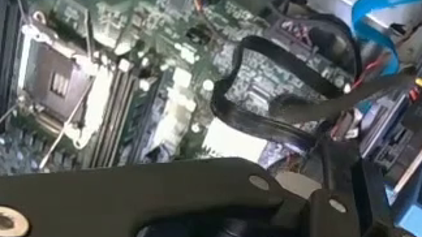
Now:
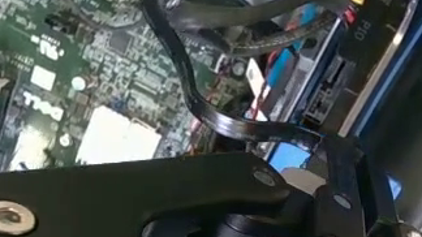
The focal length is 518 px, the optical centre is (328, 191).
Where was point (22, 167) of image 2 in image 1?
[163, 146]
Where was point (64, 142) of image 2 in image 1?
[195, 129]
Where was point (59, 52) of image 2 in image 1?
[195, 58]
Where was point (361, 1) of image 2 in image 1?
out of view
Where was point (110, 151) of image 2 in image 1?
[230, 141]
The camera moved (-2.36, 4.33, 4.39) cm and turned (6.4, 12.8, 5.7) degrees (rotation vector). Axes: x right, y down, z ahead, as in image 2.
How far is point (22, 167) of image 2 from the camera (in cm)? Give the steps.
In image 1: (163, 146)
Lens distortion: small
With the camera's turn undone = (163, 146) rotated by (-6.4, -12.8, -5.7) degrees = (23, 227)
Shift in y = 227 - 167 = 60 px
Pixels from centre = 227 - 191 = 36 px
Depth = (focal length · move down - pixels from centre · move ahead) / shift = (518 · 4.33 - 36 · 4.39) / 60 = (2242.94 - 158.04) / 60 = 2084.9 / 60 = 34.7 cm
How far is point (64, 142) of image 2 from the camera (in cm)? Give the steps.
In image 1: (195, 129)
Lens distortion: small
With the camera's turn undone = (195, 129) rotated by (-6.4, -12.8, -5.7) degrees = (60, 205)
Shift in y = 205 - 142 = 63 px
Pixels from centre = 205 - 191 = 14 px
Depth = (focal length · move down - pixels from centre · move ahead) / shift = (518 · 4.33 - 14 · 4.39) / 63 = (2242.94 - 61.46) / 63 = 2181.48 / 63 = 34.6 cm
